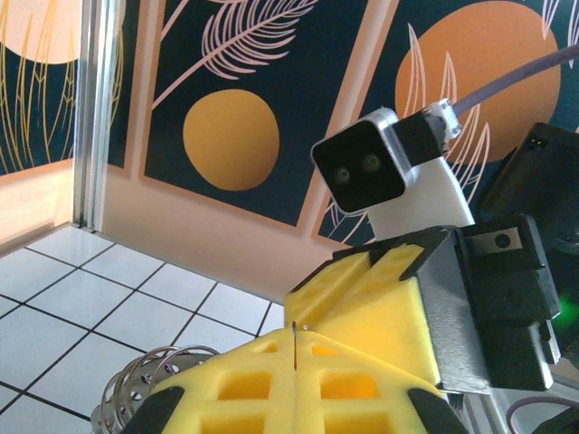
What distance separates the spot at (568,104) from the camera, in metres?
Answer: 0.512 metres.
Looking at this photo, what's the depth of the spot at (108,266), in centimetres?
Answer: 58.1 centimetres.
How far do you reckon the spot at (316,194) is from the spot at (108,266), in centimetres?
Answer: 36.7 centimetres.
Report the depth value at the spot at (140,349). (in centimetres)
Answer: 45.4 centimetres.
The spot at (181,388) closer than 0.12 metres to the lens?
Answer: Yes.
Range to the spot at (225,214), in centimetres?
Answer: 67.5 centimetres.
